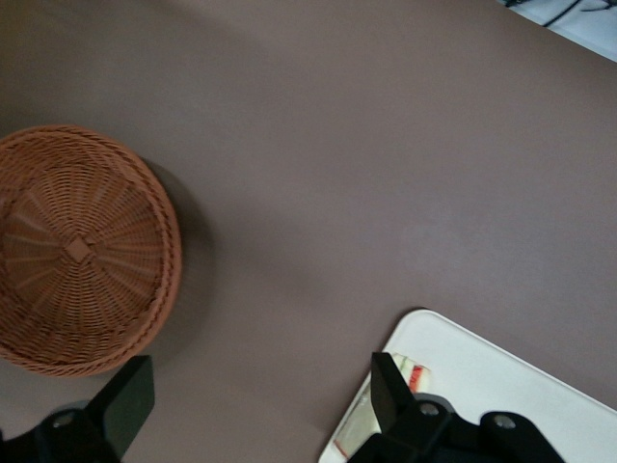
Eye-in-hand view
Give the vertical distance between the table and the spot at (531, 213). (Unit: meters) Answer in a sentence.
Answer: Its height is 0.000 metres.
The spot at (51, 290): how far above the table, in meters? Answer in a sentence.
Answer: Its height is 0.015 metres.
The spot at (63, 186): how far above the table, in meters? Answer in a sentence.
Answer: Its height is 0.016 metres.
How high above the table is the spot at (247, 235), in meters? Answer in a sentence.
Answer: Its height is 0.000 metres.
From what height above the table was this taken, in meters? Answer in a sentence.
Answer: It's 0.461 metres up.
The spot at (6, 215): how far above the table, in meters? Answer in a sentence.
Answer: Its height is 0.017 metres.
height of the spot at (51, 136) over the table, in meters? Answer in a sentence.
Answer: It's 0.054 metres up.
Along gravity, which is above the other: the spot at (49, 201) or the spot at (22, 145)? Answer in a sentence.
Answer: It's the spot at (22, 145).
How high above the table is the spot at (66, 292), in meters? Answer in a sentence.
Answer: It's 0.015 metres up.
